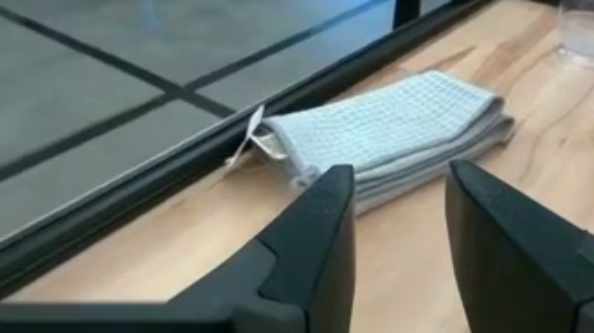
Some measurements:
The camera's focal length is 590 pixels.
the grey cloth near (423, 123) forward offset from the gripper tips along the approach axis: 0.307 metres
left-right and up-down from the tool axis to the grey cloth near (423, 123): 0.048 metres to the right / 0.120 metres down
